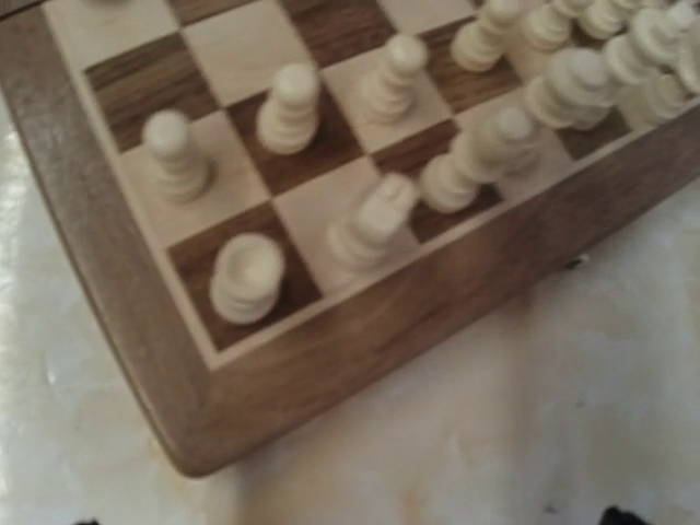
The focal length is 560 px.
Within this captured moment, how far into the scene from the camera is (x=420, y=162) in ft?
0.520

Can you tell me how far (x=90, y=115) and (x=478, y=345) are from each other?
0.135m

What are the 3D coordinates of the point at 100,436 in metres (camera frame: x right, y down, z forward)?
(-0.070, 0.050, 0.147)

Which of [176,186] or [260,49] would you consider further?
[260,49]

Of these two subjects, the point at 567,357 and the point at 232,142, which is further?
the point at 567,357

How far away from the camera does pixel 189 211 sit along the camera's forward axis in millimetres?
142

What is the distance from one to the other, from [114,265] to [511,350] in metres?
0.123

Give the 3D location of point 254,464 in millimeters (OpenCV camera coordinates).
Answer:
(-26, 58, 154)

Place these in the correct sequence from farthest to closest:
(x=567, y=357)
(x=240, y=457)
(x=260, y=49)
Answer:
(x=567, y=357)
(x=260, y=49)
(x=240, y=457)

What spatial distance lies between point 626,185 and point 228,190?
0.424 ft

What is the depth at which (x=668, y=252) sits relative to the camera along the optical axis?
19.8 centimetres

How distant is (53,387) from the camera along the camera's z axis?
0.148m

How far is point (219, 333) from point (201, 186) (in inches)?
1.49

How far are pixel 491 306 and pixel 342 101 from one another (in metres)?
0.072

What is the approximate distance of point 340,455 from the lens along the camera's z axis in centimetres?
15.9

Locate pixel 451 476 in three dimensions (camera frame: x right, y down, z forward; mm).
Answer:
(33, 66, 164)

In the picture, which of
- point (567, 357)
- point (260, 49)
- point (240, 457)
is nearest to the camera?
point (240, 457)

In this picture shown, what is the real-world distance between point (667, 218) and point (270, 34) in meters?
0.164

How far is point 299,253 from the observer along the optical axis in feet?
0.475

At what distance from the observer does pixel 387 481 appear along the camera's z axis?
6.30 inches

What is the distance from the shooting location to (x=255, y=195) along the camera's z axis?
0.480ft

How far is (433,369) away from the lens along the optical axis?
0.170 metres
